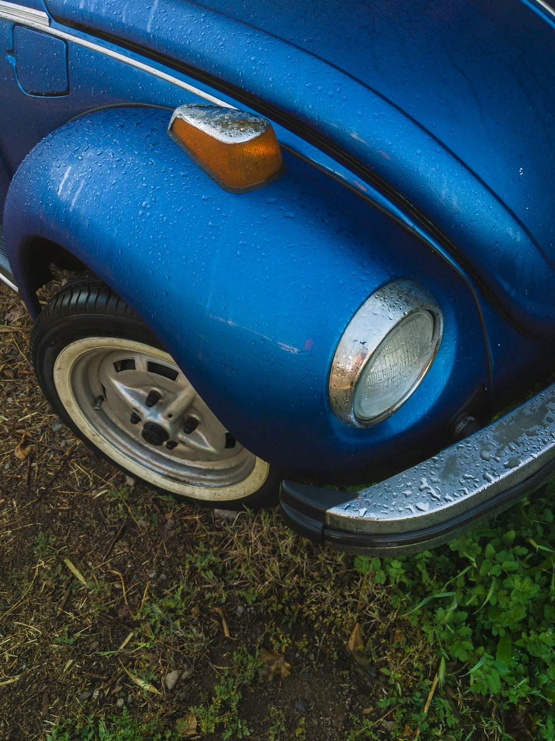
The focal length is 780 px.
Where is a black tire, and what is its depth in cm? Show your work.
Position in the image: (139, 401)
Edge pixels: (44, 309), (257, 505)
Apparent size = sqrt((257 - 44)**2 + (505 - 309)**2) = 289 px
Actual size ~ 52.9 cm
Depth = focal length * actual size / apparent size = 780 * 52.9 / 289 = 142.8 cm
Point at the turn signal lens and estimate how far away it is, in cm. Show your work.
Position in the image: (228, 144)
Edge pixels: (172, 116), (280, 172)
Apparent size = sqrt((280 - 172)**2 + (172 - 116)**2) = 122 px
Actual size ~ 16.3 cm
Depth = focal length * actual size / apparent size = 780 * 16.3 / 122 = 104.2 cm
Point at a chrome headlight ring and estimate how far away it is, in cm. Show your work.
Position in the image: (384, 353)
Edge pixels: (345, 422), (421, 287)
Apparent size = sqrt((421 - 345)**2 + (422 - 287)**2) = 155 px
Actual size ~ 20.2 cm
Depth = focal length * actual size / apparent size = 780 * 20.2 / 155 = 101.7 cm
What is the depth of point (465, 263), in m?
1.074
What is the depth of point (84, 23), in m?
1.228
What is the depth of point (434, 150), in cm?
105.8
